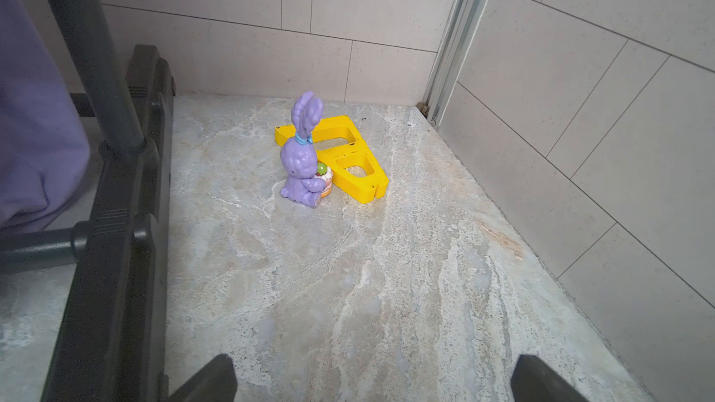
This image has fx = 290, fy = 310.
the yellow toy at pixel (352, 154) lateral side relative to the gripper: left
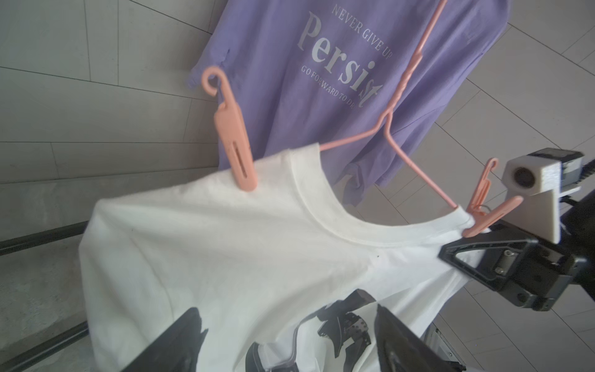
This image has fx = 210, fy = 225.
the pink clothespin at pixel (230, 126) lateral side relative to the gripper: left
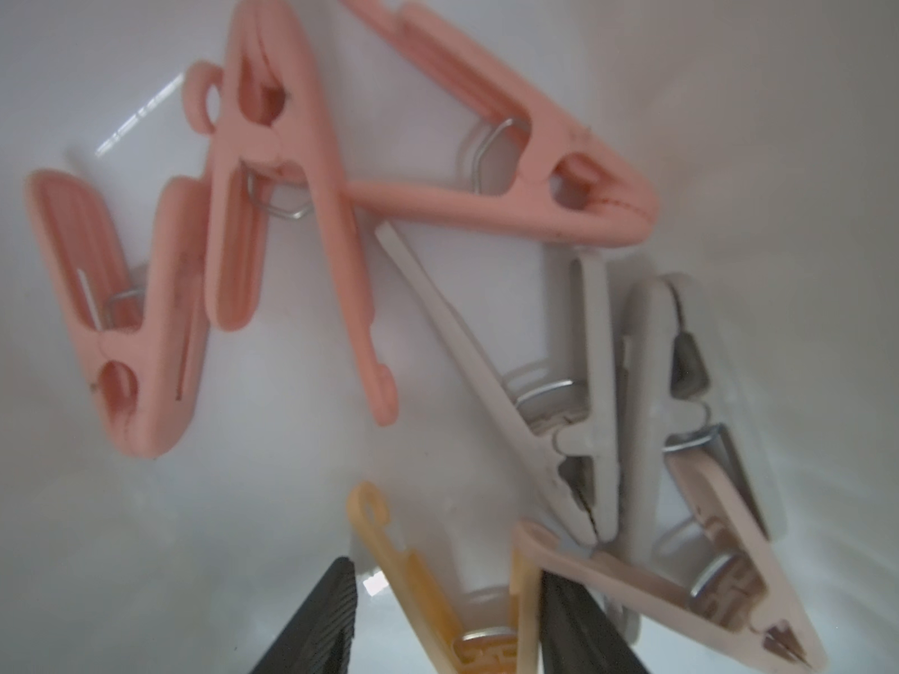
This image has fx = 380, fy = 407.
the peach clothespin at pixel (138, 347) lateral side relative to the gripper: left
